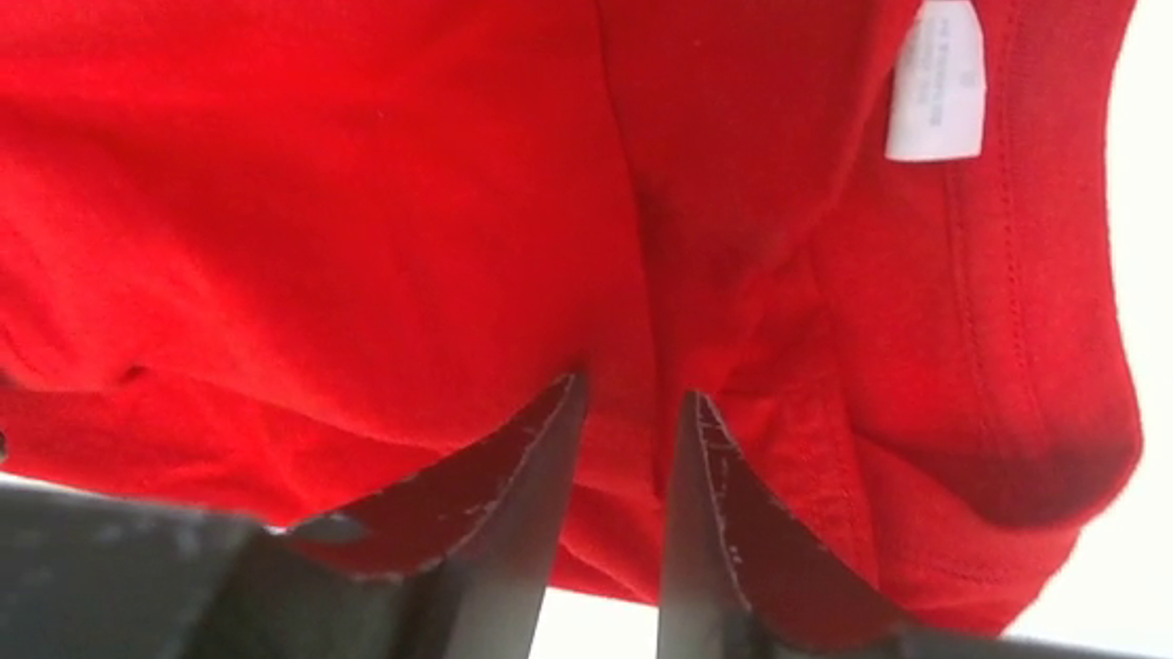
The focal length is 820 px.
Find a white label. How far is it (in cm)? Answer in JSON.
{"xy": [933, 83], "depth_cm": 12.3}
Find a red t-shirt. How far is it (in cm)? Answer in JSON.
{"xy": [316, 102], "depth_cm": 15.0}
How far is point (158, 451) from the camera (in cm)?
20.0
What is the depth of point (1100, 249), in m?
0.142
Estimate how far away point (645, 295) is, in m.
0.151
